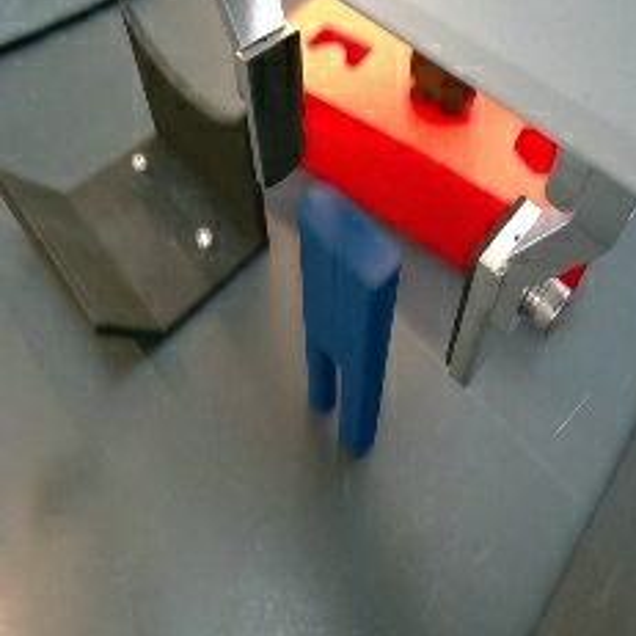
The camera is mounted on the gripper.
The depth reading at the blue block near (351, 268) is 136 millimetres.
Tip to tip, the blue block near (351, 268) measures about 95 millimetres.
